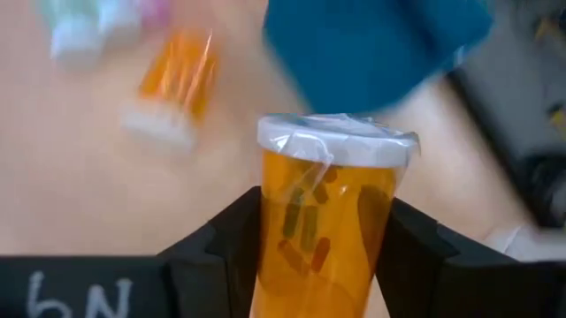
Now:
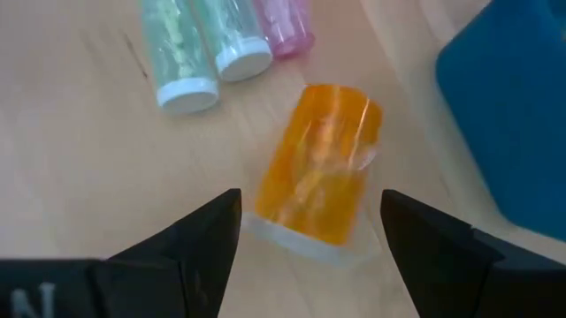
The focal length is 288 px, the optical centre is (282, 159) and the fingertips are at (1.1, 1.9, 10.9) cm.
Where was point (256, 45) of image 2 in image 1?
[128, 16]
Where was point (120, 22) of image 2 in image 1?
out of view
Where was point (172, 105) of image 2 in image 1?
[63, 56]
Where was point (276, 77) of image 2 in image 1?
[144, 46]
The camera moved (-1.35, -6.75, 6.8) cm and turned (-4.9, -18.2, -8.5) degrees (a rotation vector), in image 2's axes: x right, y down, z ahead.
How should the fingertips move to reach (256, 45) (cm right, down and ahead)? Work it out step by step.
Match in image 1: (128, 16)
Lens distortion: small
Without the rotation = (128, 16) rotated by (4.9, 18.2, 8.5) degrees = (249, -14)
Parallax in y = -14 − 45 = -59 px
Pixels from centre = -14 − 159 = -173 px
Depth = (focal length × move down − pixels from centre × move ahead) / parallax = (288 × (-6.75) − (-173) × 6.8) / (-59) = (-1944 − (-1176.4)) / (-59) = -767.6 / (-59) = 13.0 cm
Right of the camera = (x − centre x) × depth / focal length = (256 − 282) × 13.0 / 288 = -1.2 cm
Down from the camera = (y − centre y) × depth / focal length = (45 − 159) × 13.0 / 288 = -5.1 cm
Offset = (right, down, depth) − fingertips = (-1.2, -5.1, 13.0) − (1.1, 1.9, 10.9) = (-2.3, -7.0, 2.1) cm
Between the fingers? no
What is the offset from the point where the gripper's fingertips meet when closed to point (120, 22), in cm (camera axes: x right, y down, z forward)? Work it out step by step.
Match in image 1: out of view, so can't triangulate
Estimated depth ≈ 14.3 cm
Right of the camera ≈ -8.2 cm
Down from the camera ≈ -6.9 cm
Offset = (right, down, depth) − fingertips = (-8.2, -6.9, 14.3) − (1.1, 1.9, 10.9) = (-9.3, -8.8, 3.4) cm
Between the fingers? no
